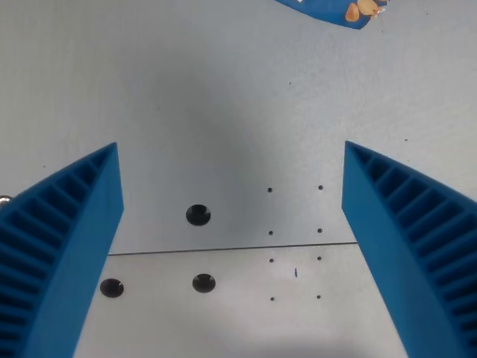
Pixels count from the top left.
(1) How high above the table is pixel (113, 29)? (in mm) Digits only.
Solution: 0
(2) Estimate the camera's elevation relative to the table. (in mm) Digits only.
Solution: 350
